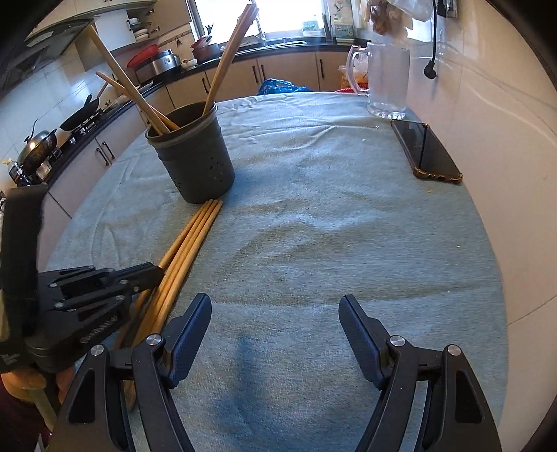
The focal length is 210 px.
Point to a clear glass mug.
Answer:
(386, 83)

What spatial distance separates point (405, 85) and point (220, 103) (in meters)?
0.45

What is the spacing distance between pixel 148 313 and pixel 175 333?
11.6cm

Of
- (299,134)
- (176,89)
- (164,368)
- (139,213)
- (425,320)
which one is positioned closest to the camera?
(164,368)

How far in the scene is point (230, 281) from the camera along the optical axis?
0.18 m

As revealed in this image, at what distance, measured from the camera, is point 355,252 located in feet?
0.58

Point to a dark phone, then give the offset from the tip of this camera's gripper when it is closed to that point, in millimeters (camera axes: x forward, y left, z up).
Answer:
[426, 151], offset (102, -219, 165)

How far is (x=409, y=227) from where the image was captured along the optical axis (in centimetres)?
18.0

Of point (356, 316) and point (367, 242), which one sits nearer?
point (356, 316)

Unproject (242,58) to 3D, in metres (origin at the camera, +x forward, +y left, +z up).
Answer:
(0.973, 0.200, 1.148)

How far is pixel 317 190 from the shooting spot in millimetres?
225

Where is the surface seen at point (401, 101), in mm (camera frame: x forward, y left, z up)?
(283, -238, 260)

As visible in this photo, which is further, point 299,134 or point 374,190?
point 299,134

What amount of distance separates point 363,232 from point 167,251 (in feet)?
0.64

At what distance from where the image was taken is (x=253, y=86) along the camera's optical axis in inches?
44.96

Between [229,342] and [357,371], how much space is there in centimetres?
9.6

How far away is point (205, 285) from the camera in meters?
0.18

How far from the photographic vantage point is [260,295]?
168 millimetres

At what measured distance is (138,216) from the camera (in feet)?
0.84
